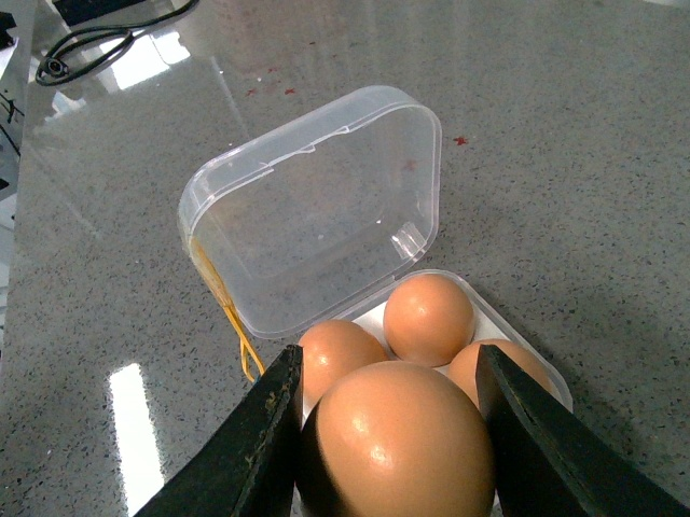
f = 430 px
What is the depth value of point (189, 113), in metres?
Roughly 0.491 m.
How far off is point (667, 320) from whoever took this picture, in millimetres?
209 mm or so.
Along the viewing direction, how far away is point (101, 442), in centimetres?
Its depth is about 23.7 cm.
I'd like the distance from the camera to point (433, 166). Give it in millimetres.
That's 173 mm.
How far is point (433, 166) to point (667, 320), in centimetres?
About 14.5 cm, straight-line.
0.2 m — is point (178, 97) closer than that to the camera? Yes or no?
no
